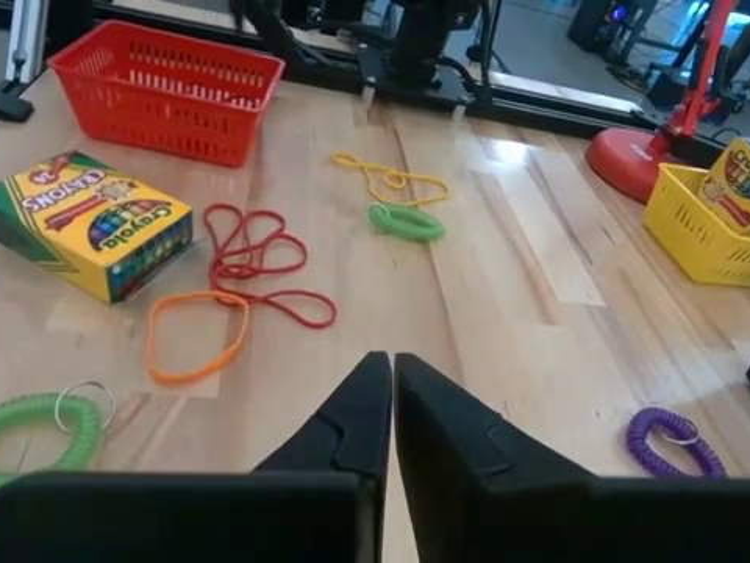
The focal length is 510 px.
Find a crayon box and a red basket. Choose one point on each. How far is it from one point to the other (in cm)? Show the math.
Crayon box: pixel (71, 213), depth ~ 28.4 cm
Red basket: pixel (169, 93), depth ~ 35.8 cm
Gap in the image plane ~ 10.0 cm
Depth gap = 35.8 - 28.4 = 7.4 cm
Total distance = sqrt(gap in the image plane**2 + depth gap**2) = sqrt(10.0**2 + 7.4**2) = 12.4 cm
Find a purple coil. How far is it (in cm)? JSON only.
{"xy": [652, 416], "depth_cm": 29.5}
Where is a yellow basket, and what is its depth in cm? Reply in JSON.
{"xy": [721, 257], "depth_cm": 40.7}
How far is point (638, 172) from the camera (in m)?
0.525
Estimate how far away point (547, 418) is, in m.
0.288
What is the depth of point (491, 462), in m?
0.061
